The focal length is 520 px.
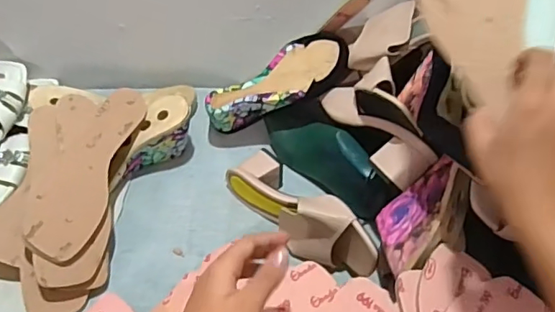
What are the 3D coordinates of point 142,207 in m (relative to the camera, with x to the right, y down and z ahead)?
(-0.189, 0.072, 0.735)

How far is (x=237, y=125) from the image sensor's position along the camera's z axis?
76.8cm

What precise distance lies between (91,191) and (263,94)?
0.258 meters

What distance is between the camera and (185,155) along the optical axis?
2.579 feet

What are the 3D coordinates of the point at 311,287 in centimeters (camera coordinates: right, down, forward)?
(3.5, 13.6, 53.8)

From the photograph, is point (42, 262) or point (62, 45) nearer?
point (42, 262)

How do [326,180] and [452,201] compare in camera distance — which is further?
[326,180]

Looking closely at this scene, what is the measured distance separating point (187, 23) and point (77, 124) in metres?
0.236

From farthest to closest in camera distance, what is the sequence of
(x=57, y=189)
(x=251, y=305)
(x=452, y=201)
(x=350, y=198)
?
(x=350, y=198)
(x=57, y=189)
(x=452, y=201)
(x=251, y=305)

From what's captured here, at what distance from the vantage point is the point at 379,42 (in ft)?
2.349

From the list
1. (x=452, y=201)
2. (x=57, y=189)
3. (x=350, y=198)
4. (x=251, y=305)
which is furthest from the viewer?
(x=350, y=198)

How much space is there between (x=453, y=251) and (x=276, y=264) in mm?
259

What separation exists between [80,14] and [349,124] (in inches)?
16.74

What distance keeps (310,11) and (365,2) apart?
3.34 inches

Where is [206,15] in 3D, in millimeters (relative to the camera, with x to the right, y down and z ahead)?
(-107, -211, 791)

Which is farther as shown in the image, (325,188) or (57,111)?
(325,188)

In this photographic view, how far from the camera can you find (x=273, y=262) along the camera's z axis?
391 millimetres

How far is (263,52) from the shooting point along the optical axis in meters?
0.825

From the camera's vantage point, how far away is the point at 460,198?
0.581 metres

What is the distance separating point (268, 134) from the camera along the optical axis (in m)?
0.787

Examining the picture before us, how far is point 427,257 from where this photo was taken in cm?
55.2

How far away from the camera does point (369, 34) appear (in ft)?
2.392

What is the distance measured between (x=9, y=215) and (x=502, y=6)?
580mm
